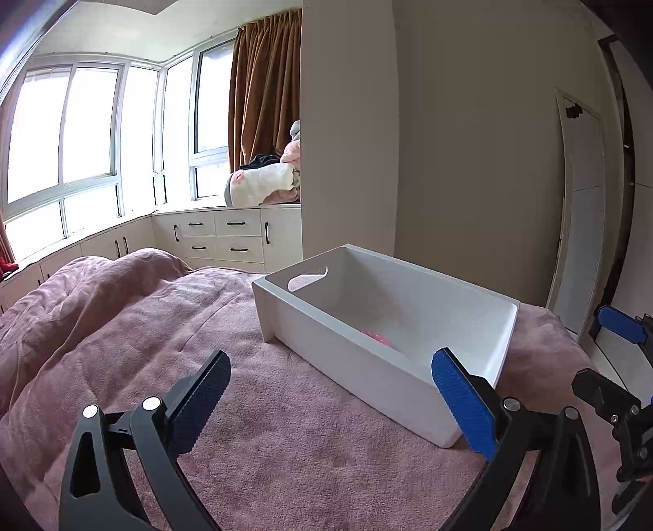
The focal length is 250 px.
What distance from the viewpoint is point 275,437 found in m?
0.21

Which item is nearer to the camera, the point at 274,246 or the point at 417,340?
the point at 417,340

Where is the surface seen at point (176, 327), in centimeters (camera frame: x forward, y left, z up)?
(36.9, 26.1, -7.7)

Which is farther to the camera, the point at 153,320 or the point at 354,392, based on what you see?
the point at 153,320

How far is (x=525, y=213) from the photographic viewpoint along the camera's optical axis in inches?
32.89

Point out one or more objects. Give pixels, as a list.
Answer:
- mound [102, 286]
- leaning mirror [580, 225]

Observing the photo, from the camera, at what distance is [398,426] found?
0.718 feet

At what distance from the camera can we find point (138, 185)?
1.93 meters

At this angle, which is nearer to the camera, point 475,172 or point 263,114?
point 475,172

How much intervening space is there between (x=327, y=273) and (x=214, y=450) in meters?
0.30

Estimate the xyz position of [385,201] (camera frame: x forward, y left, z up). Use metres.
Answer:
(0.888, -0.209, 0.301)

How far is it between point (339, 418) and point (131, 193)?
9.177 ft

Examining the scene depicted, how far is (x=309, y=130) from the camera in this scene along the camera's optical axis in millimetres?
835

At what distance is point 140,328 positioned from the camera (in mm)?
338

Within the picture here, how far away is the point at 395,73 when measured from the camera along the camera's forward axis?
2.174 feet

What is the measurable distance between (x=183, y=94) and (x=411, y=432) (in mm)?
3020

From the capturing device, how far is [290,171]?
1.27 metres

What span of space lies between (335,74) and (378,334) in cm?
93.8
